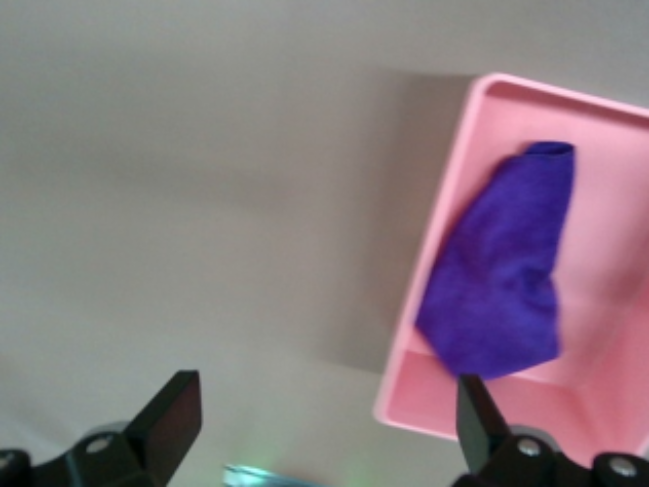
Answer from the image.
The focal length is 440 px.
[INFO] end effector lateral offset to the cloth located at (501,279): right 147 mm
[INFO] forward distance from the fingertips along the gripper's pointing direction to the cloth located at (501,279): 250 mm
